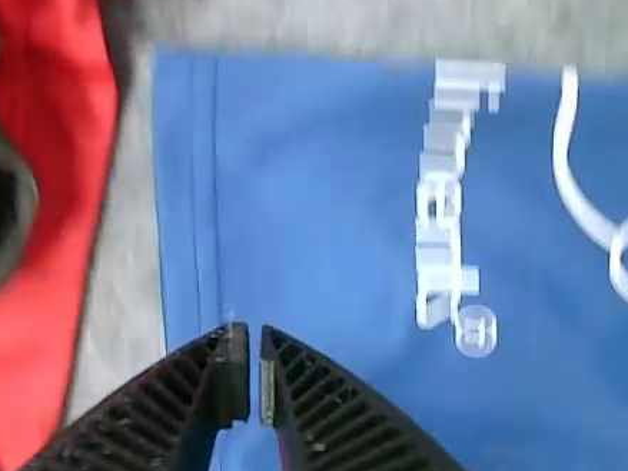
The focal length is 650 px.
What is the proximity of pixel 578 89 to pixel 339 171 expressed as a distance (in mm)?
72

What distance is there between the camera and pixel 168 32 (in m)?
0.181

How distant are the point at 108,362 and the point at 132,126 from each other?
79 mm

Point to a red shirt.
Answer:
(43, 166)

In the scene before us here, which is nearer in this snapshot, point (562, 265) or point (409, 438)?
point (409, 438)

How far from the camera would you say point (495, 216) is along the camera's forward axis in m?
0.202

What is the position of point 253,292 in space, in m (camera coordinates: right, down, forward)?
(-0.019, 0.018, 0.205)

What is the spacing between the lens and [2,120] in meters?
0.181

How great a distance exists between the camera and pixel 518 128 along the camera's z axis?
0.195 metres

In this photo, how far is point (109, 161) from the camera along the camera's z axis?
0.624 feet

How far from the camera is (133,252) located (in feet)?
0.655

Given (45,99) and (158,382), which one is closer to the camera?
(158,382)

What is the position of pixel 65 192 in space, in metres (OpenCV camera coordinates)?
(-0.074, -0.013, 0.188)

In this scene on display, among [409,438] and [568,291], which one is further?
[568,291]

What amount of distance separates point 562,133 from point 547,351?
0.226ft

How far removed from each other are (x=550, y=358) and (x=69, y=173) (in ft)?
0.524

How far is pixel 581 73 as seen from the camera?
19.2cm

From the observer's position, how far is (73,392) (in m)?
0.213
